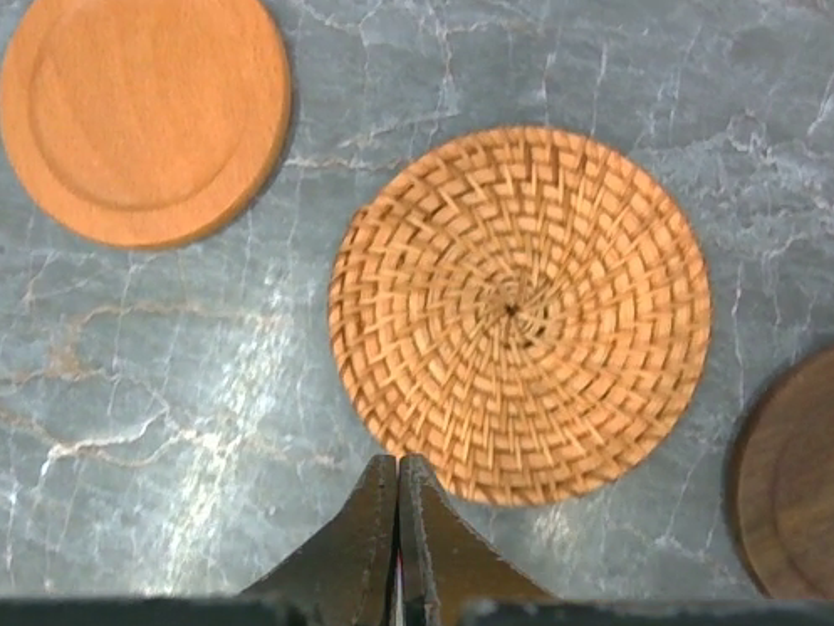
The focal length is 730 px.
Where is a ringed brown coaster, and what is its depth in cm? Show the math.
Position in the image: (521, 292)
Edge pixels: (389, 183), (654, 447)
Apparent size = sqrt((654 - 389)^2 + (447 - 183)^2) = 374 px
Physical size ≈ 10.6 cm
Distance from the camera = focal length * physical size / apparent size = 730 * 10.6 / 374 = 20.7 cm
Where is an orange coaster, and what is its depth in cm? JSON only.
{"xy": [145, 74], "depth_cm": 21.5}
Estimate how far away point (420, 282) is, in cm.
20.7
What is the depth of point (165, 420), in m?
0.22
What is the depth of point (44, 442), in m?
0.23
